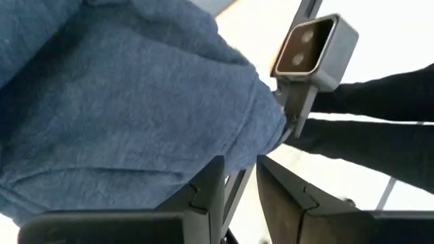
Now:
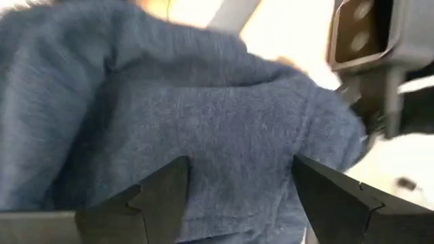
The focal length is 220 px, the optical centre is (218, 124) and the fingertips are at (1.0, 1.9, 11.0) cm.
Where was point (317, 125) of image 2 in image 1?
[258, 105]
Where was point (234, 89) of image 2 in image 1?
[198, 56]
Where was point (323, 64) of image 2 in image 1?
[268, 69]
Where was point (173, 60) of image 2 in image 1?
[152, 17]
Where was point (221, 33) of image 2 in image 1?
[201, 8]
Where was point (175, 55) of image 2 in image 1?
[155, 13]
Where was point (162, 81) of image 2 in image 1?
[137, 31]
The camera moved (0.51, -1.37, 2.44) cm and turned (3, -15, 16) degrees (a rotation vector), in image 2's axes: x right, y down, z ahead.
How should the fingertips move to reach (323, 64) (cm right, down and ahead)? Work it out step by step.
Same point in image 1: (268, 69)
Lens distortion: small
Corrected for the turn = (268, 69) rotated by (-3, 15, -16) degrees = (314, 56)
Parallax in x = 314 - 323 = -9 px, too small to triangulate
Depth by eye: about 15.4 cm
Right of the camera = (x - centre x) * depth / focal length = (323 - 218) * 15.4 / 220 = 7.3 cm
Down from the camera = (y - centre y) * depth / focal length = (64 - 124) * 15.4 / 220 = -4.2 cm
From the fingertips = (right, down, depth) - fingertips = (7.3, -4.2, 15.4) - (1.0, 1.9, 11.0) = (6.3, -6.1, 4.4) cm
Between the fingers? no
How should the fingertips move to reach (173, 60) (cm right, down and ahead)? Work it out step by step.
Same point in image 1: (152, 17)
Lens distortion: small
Corrected for the turn = (152, 17) rotated by (-3, 15, -16) degrees = (189, 49)
Parallax in x = 189 - 173 = 16 px
Pixels from centre = 189 - 218 = -29 px
Depth = (focal length * move right - pixels from centre * move ahead) / parallax = (220 * 0.51 - (-29) * 2.44) / 16 = (112.2 - (-70.76)) / 16 = 182.96 / 16 = 11.4 cm
Right of the camera = (x - centre x) * depth / focal length = (173 - 218) * 11.4 / 220 = -2.3 cm
Down from the camera = (y - centre y) * depth / focal length = (60 - 124) * 11.4 / 220 = -3.3 cm
From the fingertips = (right, down, depth) - fingertips = (-2.3, -3.3, 11.4) - (1.0, 1.9, 11.0) = (-3.3, -5.2, 0.4) cm
Between the fingers? no
